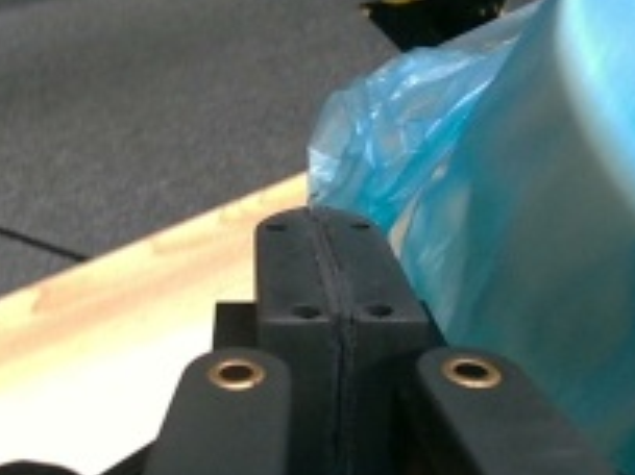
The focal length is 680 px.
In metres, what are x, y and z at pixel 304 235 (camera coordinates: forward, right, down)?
(0.110, -0.002, 0.000)

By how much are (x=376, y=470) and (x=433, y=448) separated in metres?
0.017

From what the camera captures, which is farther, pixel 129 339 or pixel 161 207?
pixel 161 207

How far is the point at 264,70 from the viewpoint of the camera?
4.659 ft

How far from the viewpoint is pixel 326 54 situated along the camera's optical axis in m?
1.487

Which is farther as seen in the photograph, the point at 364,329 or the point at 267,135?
the point at 267,135

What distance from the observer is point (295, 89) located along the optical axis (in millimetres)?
1406

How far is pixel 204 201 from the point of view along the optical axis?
46.86 inches

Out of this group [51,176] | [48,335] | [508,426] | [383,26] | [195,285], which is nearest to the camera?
[508,426]

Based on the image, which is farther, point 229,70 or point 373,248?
point 229,70

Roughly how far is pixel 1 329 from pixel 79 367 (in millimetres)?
47

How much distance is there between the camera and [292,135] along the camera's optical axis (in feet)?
4.355

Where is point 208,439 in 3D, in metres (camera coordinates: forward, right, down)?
(0.062, -0.010, 0.019)

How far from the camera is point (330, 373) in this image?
0.269ft

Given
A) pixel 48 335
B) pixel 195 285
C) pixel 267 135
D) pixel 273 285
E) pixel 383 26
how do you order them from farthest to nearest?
1. pixel 383 26
2. pixel 267 135
3. pixel 195 285
4. pixel 48 335
5. pixel 273 285

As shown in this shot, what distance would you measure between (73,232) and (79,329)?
2.621ft

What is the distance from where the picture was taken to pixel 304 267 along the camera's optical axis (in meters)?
0.095

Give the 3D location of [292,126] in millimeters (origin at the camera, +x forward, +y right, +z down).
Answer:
(1342, -53, -219)

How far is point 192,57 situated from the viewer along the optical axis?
1397mm

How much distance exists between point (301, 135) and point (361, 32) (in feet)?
1.227

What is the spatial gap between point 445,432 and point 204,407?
2.3 centimetres

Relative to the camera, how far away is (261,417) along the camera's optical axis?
0.066 meters

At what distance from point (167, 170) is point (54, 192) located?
0.665 ft
